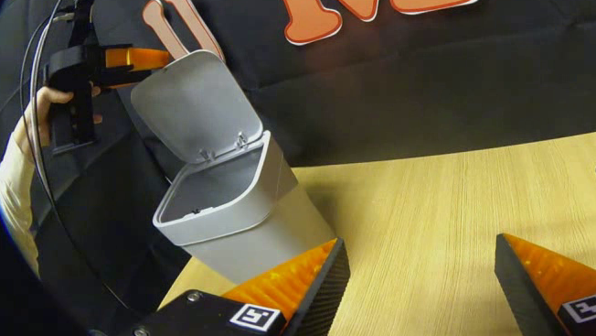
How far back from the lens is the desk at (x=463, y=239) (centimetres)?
It's 48.7 cm away.
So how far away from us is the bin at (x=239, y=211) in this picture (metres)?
Estimated at 0.400 m.
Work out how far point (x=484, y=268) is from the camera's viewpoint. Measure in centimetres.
41.2 cm.
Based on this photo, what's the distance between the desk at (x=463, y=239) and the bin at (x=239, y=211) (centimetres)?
It's about 40.3 cm.
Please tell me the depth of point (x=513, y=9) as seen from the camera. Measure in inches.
About 13.1 in.
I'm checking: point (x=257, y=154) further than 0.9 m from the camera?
No.
